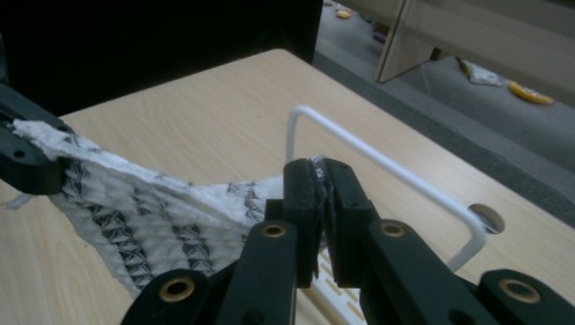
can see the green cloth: No
the cloth seen at x=149, y=210 depth estimate: 10cm
